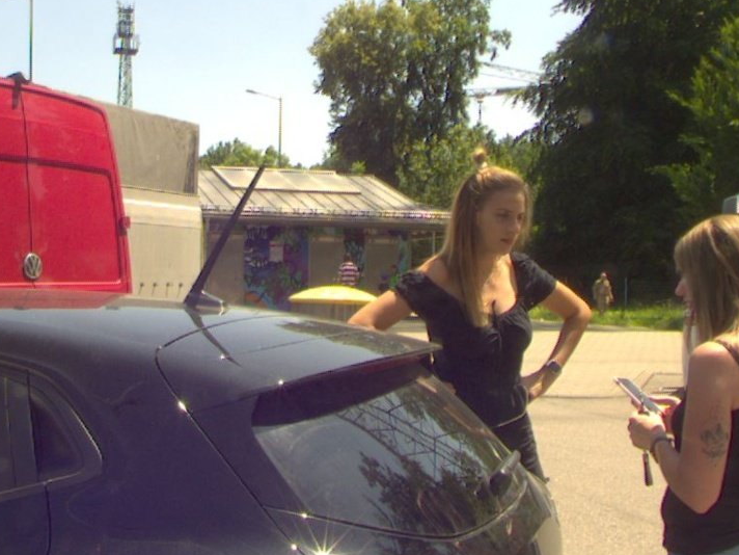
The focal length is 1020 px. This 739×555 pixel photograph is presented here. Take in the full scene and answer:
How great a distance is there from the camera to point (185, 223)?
9.25 metres

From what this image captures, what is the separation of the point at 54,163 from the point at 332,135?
60.2 m

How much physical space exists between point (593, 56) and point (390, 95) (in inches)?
677

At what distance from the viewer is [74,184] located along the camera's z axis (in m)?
5.66

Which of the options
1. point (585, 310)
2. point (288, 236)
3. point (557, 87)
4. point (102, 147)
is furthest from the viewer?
point (557, 87)

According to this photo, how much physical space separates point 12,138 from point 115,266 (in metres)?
1.06

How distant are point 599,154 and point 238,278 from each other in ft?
90.8

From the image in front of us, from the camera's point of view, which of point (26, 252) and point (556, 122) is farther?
point (556, 122)

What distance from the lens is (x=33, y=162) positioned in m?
5.35

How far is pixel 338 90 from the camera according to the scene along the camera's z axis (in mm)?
69122

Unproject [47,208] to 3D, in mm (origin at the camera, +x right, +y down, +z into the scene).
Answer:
(-1787, -366, 5455)

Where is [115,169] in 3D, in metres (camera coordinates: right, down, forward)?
(-1.55, -0.63, 6.04)

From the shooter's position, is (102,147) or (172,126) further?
(172,126)

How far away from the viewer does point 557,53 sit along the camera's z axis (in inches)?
2300

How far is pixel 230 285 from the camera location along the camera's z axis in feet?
94.7

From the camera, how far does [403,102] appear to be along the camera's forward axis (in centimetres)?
6445

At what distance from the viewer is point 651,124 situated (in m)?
53.4

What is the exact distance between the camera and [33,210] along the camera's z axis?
5.33 m

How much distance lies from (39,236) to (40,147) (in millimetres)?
485

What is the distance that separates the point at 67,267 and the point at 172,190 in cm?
360

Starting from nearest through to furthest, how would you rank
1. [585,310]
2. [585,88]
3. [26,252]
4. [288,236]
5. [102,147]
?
[585,310]
[26,252]
[102,147]
[288,236]
[585,88]

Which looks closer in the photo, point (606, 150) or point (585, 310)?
point (585, 310)

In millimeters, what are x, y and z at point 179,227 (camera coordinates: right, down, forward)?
(-1744, -442, 9157)
